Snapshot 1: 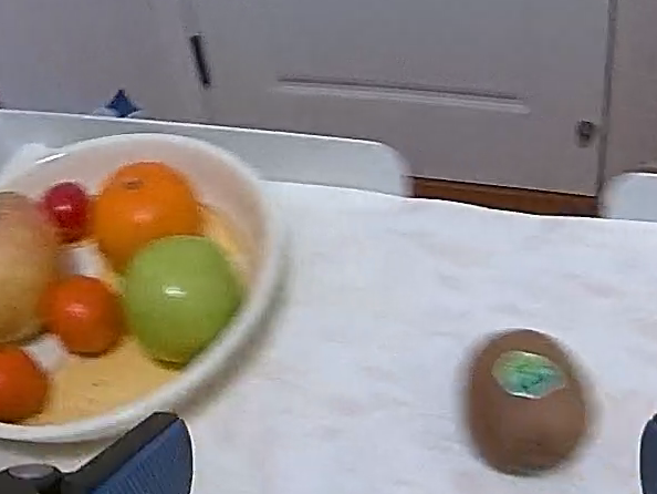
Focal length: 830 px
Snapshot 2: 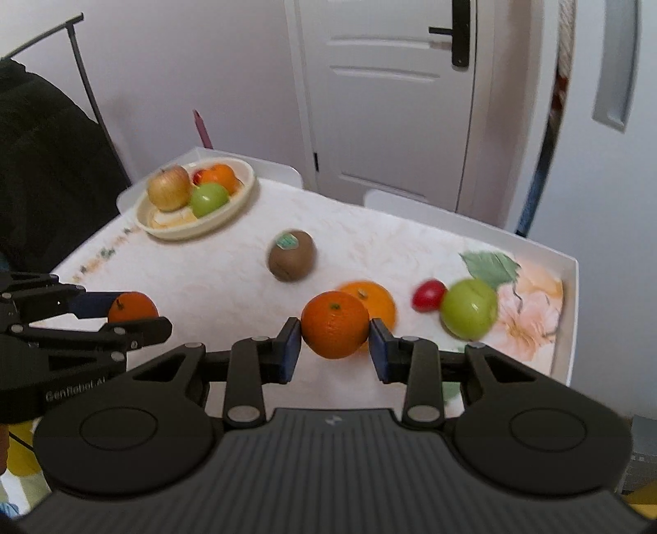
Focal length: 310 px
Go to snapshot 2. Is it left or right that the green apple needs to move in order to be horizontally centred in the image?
Left.
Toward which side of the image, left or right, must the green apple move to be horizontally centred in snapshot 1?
Right.
